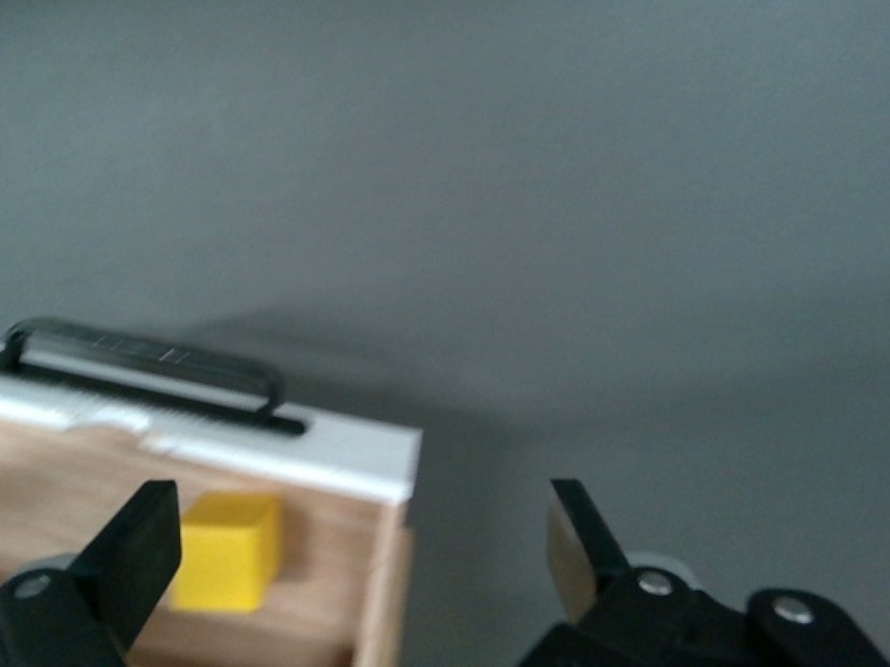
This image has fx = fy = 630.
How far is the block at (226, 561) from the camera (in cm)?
35.2
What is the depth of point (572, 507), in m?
0.133
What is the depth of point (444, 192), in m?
0.477
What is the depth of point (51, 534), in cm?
40.8
